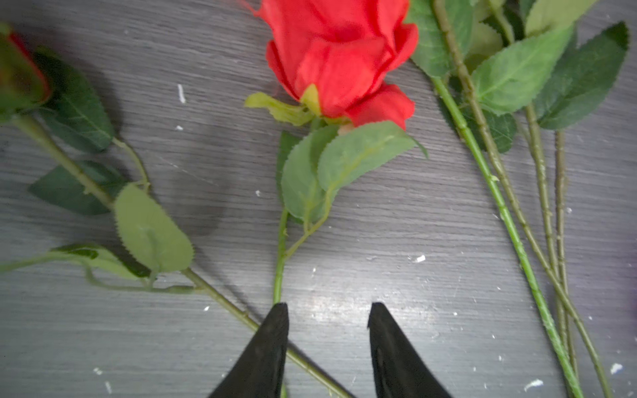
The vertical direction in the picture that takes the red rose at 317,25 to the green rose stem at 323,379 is down.
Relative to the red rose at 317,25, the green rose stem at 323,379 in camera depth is farther.
